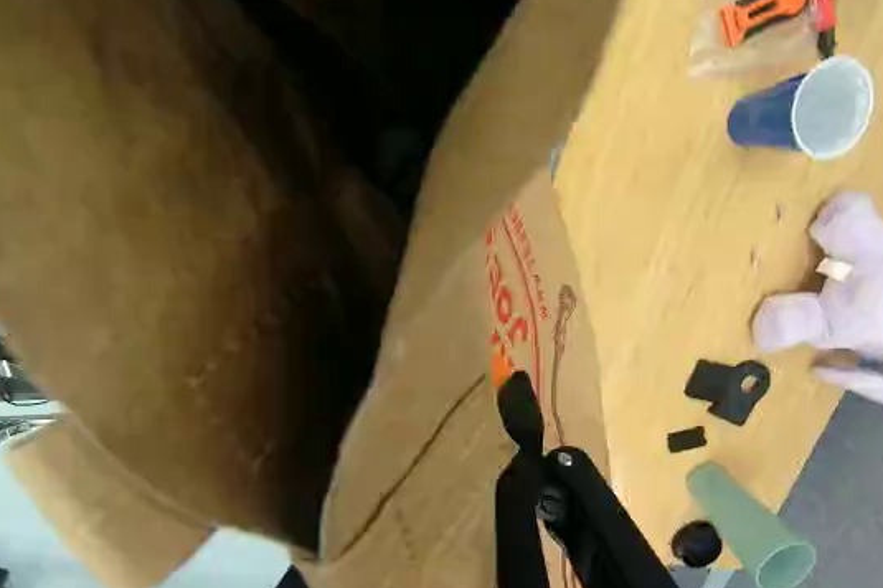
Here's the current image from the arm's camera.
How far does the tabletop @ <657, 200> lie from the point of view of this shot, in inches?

20.1 inches.

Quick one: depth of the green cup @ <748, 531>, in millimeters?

530 millimeters.

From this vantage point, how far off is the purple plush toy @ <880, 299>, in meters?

0.458 meters.

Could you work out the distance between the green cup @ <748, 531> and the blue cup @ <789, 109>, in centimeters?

53.0 centimeters.

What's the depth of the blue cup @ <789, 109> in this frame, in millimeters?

392 millimeters.

